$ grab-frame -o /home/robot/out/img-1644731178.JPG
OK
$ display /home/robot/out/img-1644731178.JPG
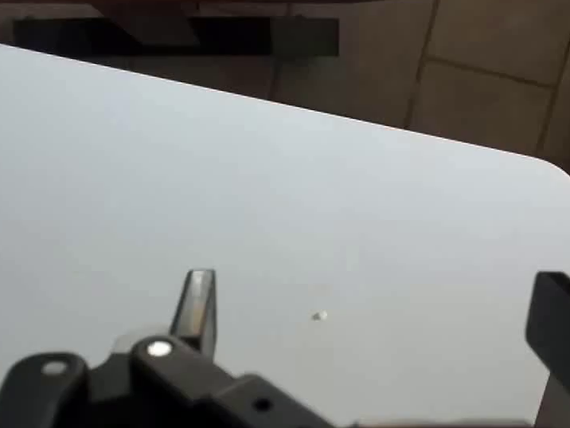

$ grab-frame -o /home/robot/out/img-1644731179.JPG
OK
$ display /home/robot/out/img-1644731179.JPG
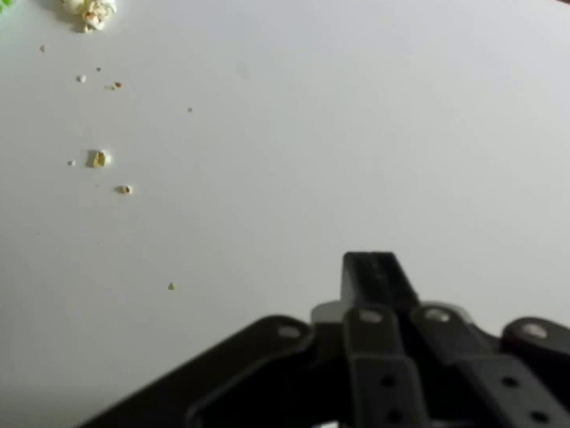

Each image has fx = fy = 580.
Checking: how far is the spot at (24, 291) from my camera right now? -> ~1.3 ft
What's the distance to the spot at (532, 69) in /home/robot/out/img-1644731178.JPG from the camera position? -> ~4.5 ft
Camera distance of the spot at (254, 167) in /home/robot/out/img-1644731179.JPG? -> ~1.3 ft
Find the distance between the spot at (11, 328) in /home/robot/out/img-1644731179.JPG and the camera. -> ~1.3 ft
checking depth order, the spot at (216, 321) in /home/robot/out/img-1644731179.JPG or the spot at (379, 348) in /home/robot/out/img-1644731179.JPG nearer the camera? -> The spot at (379, 348) in /home/robot/out/img-1644731179.JPG
